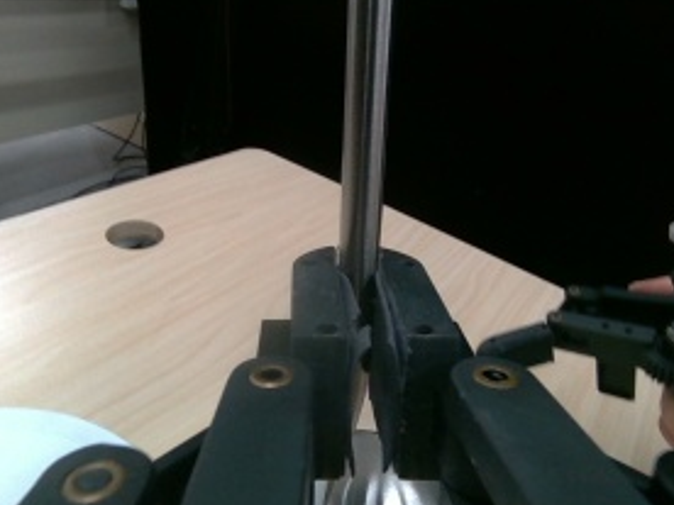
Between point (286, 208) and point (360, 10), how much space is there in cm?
47.3

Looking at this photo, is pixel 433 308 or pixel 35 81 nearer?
pixel 433 308

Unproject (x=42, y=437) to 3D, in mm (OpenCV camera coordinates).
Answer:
(-154, 97, 265)

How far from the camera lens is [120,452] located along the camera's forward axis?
5.9cm

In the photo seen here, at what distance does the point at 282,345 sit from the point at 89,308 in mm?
328

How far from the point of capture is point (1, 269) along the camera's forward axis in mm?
383

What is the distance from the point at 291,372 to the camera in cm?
7.1

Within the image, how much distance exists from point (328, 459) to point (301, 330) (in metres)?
0.020

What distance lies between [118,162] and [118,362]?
1731 mm

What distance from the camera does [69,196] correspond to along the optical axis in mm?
1621

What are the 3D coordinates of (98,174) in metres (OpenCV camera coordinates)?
(-0.821, -0.269, 1.776)

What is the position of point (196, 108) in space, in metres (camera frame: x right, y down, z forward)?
(-0.375, -0.383, 1.393)

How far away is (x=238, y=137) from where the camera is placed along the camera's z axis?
58.06 inches

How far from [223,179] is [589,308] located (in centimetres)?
40.7

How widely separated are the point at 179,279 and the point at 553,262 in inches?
35.72

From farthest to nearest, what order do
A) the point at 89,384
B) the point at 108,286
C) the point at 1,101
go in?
the point at 1,101 > the point at 108,286 > the point at 89,384

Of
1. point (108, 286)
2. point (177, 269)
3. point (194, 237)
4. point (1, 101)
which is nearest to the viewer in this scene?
point (108, 286)

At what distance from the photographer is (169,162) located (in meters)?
1.427

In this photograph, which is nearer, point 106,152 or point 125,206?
point 125,206

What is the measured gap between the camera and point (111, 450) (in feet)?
0.193

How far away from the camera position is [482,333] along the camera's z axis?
1.432ft

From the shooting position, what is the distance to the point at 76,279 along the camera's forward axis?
392 millimetres

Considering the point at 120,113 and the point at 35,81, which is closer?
the point at 35,81
